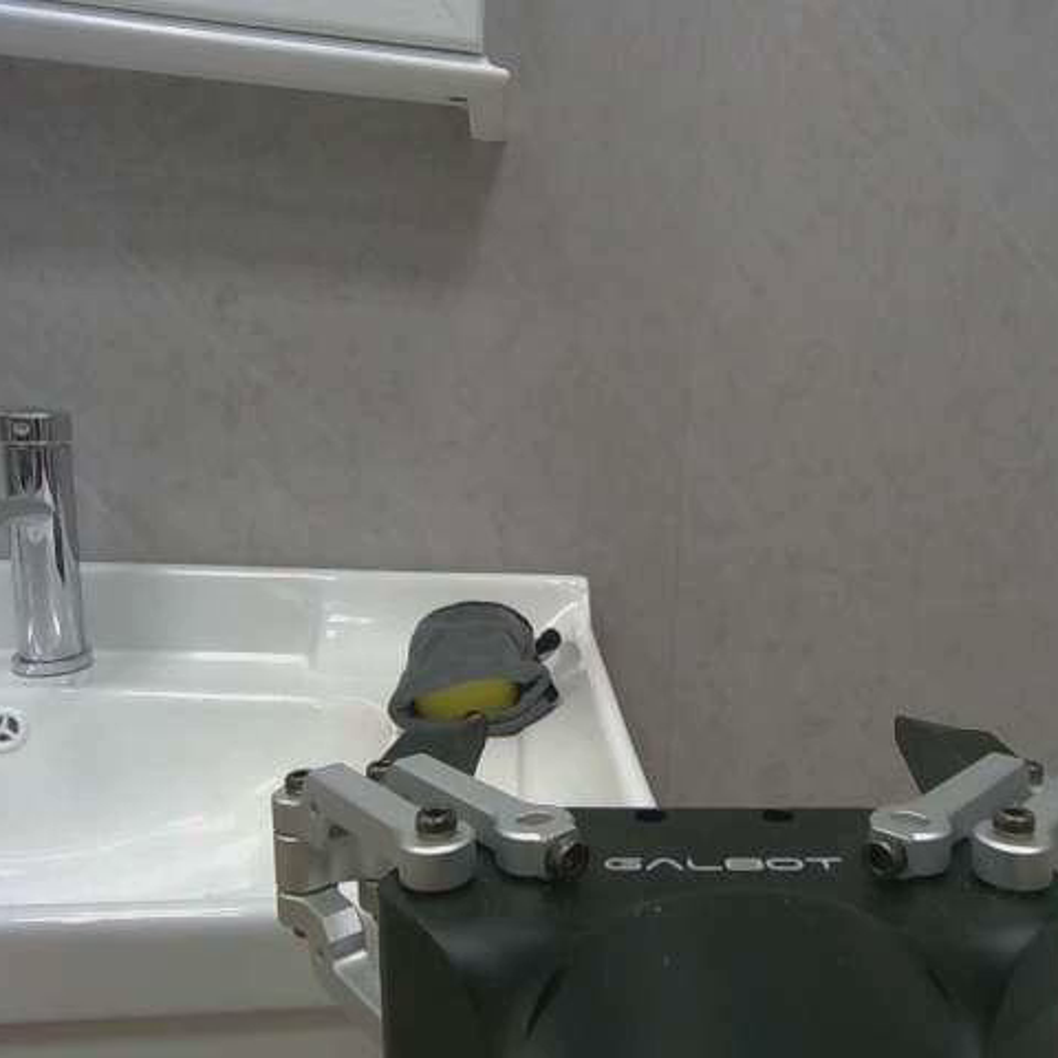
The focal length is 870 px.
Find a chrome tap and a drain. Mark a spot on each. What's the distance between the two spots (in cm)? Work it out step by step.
Chrome tap: pixel (36, 439), depth ~ 59.0 cm
Drain: pixel (7, 728), depth ~ 57.9 cm
Gap across the image ~ 19.7 cm
Depth gap = 59.0 - 57.9 = 1.1 cm
Total distance = sqrt(gap across the image**2 + depth gap**2) = sqrt(19.7**2 + 1.1**2) = 19.7 cm
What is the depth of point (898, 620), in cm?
82.3
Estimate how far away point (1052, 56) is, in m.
0.78
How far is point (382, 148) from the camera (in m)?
0.69
